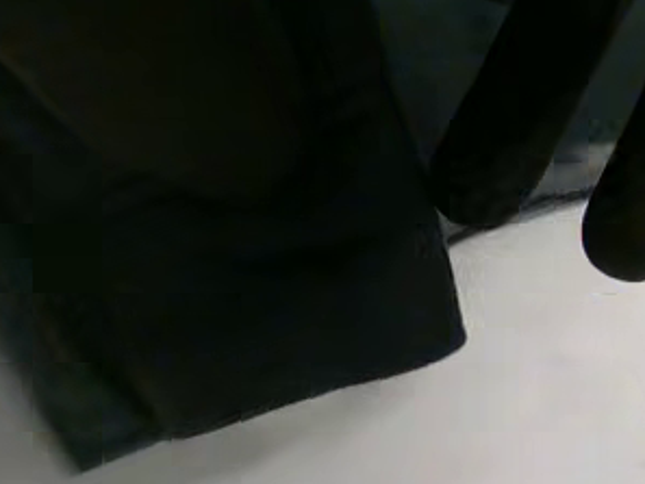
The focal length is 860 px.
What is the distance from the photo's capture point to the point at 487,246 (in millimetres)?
251

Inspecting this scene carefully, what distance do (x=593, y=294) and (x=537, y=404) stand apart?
0.155ft

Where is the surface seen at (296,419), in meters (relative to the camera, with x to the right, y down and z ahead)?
(-0.006, 0.042, 0.201)

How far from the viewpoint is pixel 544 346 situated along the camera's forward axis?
0.814 feet

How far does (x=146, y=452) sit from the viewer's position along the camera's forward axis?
18.2cm

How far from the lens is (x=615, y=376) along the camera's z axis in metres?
0.26

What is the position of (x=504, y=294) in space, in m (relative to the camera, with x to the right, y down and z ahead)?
(0.053, 0.015, 0.248)

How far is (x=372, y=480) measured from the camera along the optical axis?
0.20 metres

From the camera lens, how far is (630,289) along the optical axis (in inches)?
10.85

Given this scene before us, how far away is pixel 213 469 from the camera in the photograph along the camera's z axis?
7.38 inches

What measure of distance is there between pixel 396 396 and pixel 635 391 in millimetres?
91

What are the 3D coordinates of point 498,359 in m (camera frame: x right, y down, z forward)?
(0.050, 0.033, 0.238)

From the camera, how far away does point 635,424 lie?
25.6 centimetres

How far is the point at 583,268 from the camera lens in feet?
0.88
